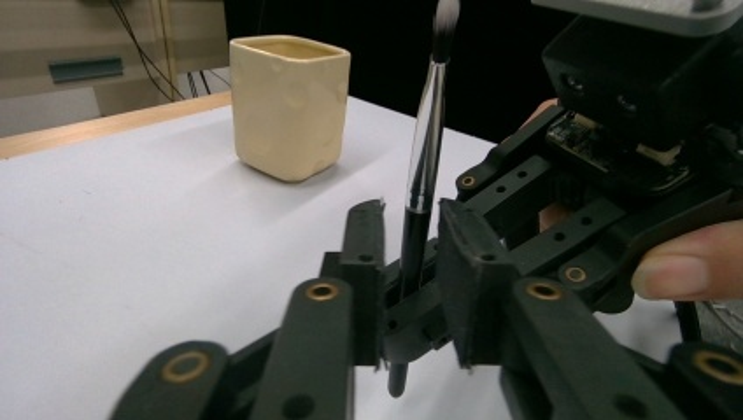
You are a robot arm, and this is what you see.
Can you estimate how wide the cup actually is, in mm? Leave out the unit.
95

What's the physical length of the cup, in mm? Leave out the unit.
139

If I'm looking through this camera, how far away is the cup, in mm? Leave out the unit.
282

